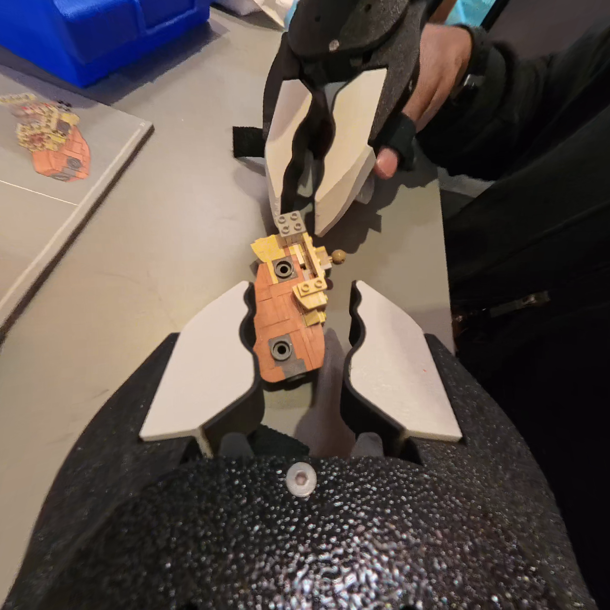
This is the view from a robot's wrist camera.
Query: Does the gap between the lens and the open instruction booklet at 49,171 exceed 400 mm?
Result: No.
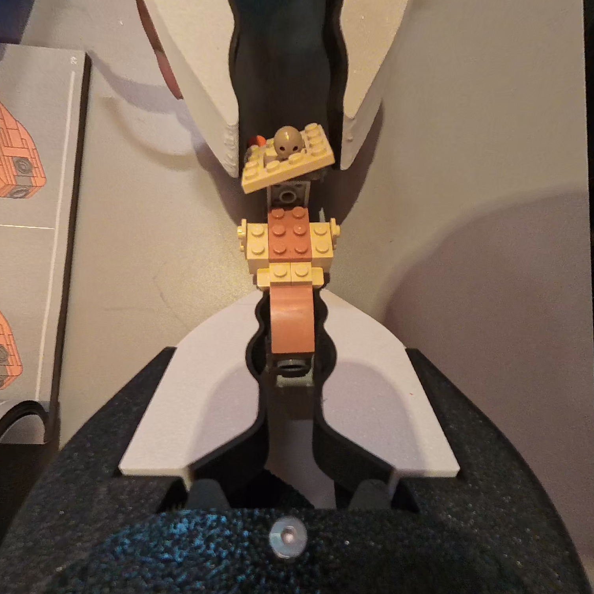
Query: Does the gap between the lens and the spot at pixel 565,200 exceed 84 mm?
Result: Yes.
